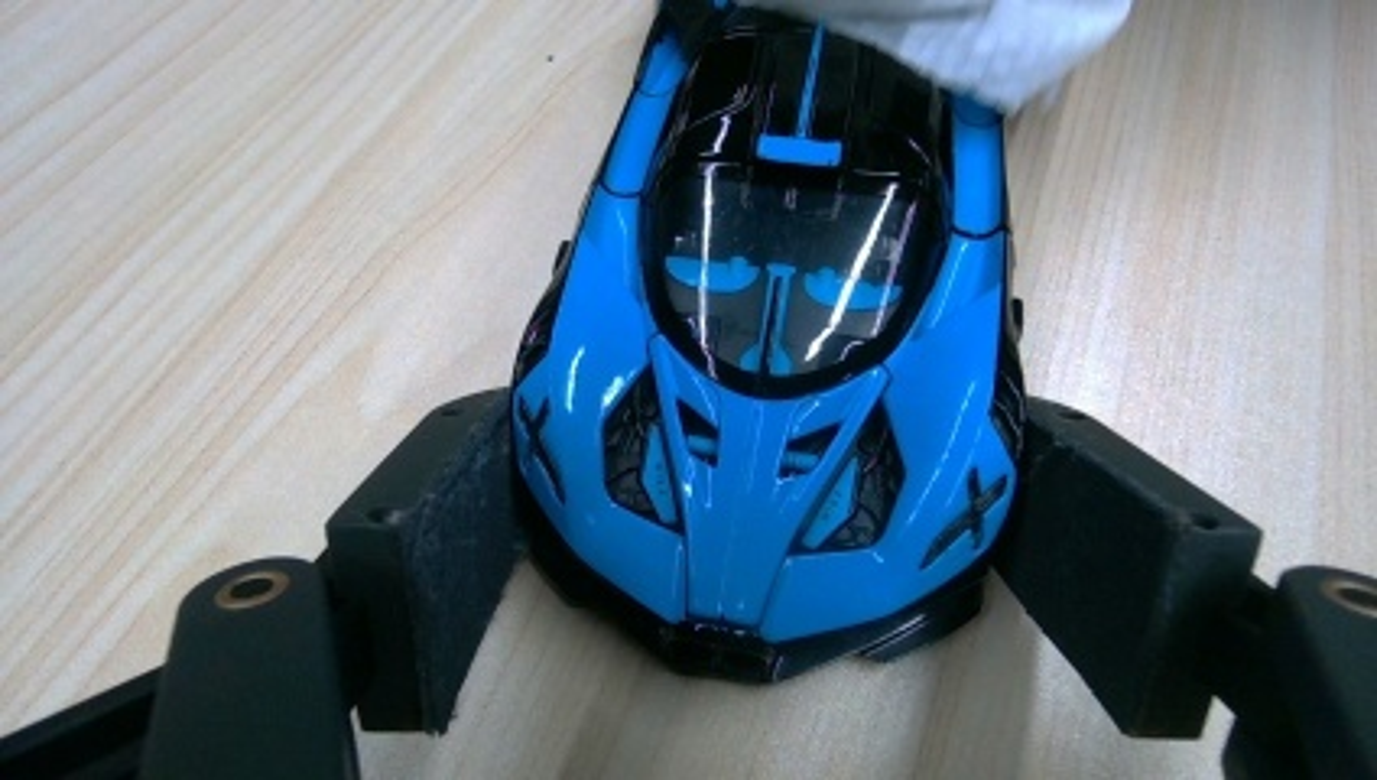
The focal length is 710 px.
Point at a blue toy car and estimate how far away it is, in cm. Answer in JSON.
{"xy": [768, 381], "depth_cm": 8.3}
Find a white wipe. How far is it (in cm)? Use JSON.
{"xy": [995, 50], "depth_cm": 9.8}
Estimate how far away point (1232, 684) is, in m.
0.061
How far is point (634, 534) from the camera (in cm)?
8.0
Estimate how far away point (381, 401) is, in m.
0.122
